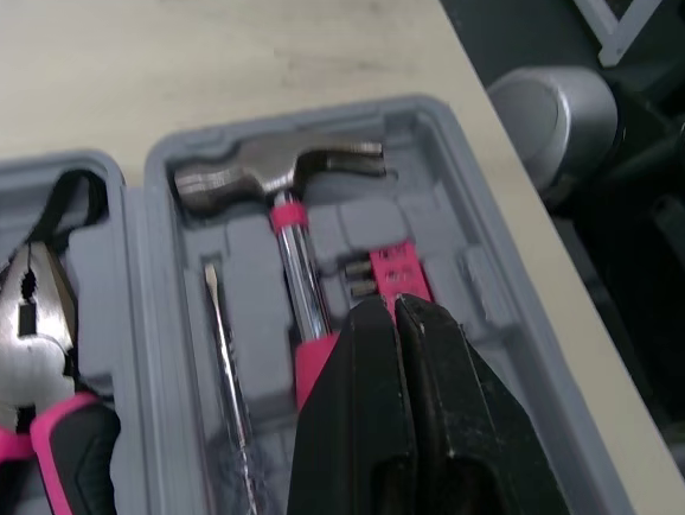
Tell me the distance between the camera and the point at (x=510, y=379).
Its depth is about 14.9 centimeters.
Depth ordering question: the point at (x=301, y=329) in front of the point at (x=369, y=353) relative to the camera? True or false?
False.
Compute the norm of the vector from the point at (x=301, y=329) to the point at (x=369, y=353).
Estimated: 8.0 centimeters.
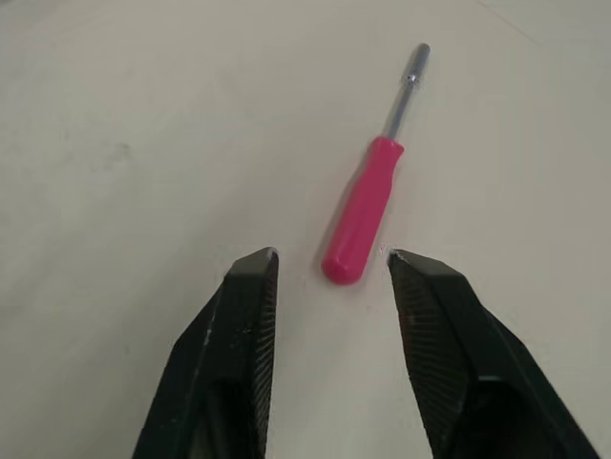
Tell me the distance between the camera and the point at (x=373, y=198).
Its depth is about 19.7 centimeters.
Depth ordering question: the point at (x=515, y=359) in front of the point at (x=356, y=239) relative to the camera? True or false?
True.
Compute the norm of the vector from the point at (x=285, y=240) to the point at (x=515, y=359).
Estimated: 13.7 centimeters.
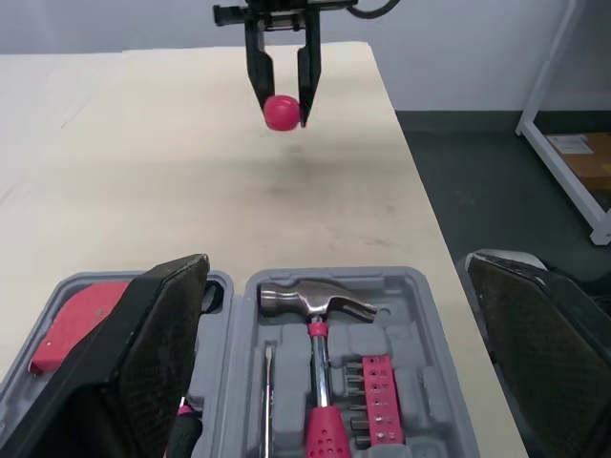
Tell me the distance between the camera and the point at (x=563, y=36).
Its depth is about 123.5 centimeters.
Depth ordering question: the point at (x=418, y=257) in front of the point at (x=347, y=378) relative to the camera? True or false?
False.
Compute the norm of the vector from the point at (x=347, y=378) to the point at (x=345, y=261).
Estimated: 9.3 centimeters.
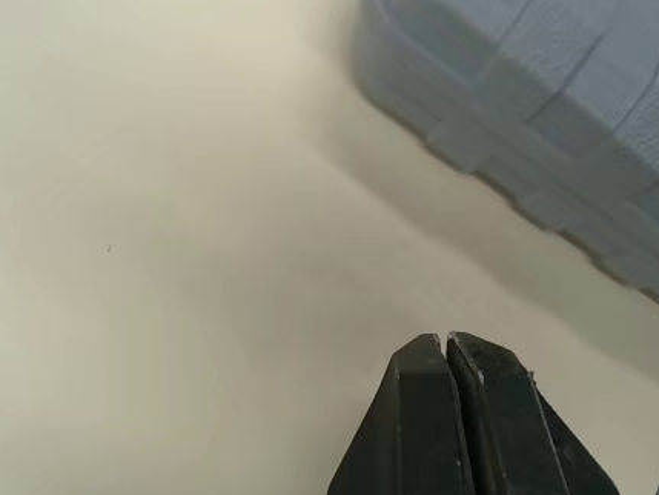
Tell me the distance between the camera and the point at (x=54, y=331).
Its depth is about 10.6 centimeters.
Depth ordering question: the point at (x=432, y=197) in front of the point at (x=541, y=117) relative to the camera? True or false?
False.
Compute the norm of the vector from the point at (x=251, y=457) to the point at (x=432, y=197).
Estimated: 6.4 centimeters.
